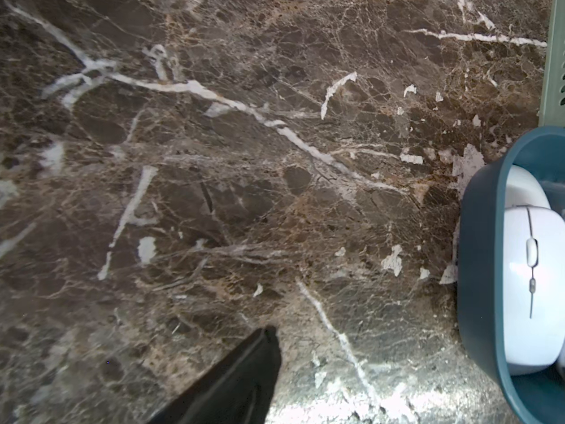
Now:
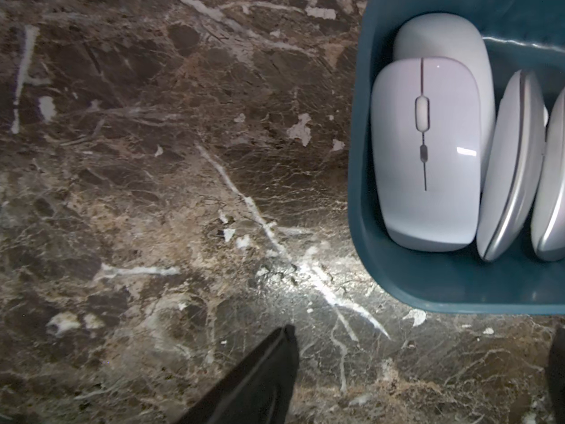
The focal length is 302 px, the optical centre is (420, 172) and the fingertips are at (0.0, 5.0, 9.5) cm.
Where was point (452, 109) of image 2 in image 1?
[552, 248]
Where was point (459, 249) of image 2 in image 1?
[543, 370]
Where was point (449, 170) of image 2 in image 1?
[550, 299]
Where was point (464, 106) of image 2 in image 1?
[561, 245]
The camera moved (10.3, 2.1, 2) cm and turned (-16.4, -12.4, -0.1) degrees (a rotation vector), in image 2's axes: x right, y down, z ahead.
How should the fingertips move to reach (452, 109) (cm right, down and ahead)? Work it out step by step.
Match in image 1: (552, 248)
Lens distortion: small
Corrected for the turn = (552, 248) rotated by (16.4, 12.4, 0.1) degrees = (633, 164)
Shift in x = 633 - 452 = 181 px
Pixels from centre = 633 - 420 = 213 px
Depth = (focal length * move right - pixels from centre * move ahead) / shift = (302 * 10.3 - 213 * 2) / 181 = (3110.6 - 426) / 181 = 2684.6 / 181 = 14.8 cm
Right of the camera ≈ 1.5 cm
Down from the camera ≈ -2.9 cm
From the fingertips = (right, down, depth) - fingertips = (1.5, -2.9, 14.8) - (0.0, 5.0, 9.5) = (1.5, -7.9, 5.3) cm
Would the fingertips close on that exact spot? no
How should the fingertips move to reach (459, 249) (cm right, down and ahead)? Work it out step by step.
Match in image 1: (543, 370)
Lens distortion: small
Corrected for the turn = (543, 370) rotated by (16.4, 12.4, 0.1) degrees = (604, 278)
Shift in x = 604 - 459 = 145 px
Pixels from centre = 604 - 420 = 184 px
Depth = (focal length * move right - pixels from centre * move ahead) / shift = (302 * 10.3 - 184 * 2) / 145 = (3110.6 - 368) / 145 = 2742.6 / 145 = 18.9 cm
Right of the camera ≈ 2.5 cm
Down from the camera ≈ 4.5 cm
From the fingertips = (right, down, depth) - fingertips = (2.5, 4.5, 18.9) - (0.0, 5.0, 9.5) = (2.5, -0.5, 9.4) cm
Would the fingertips close on that exact spot? no
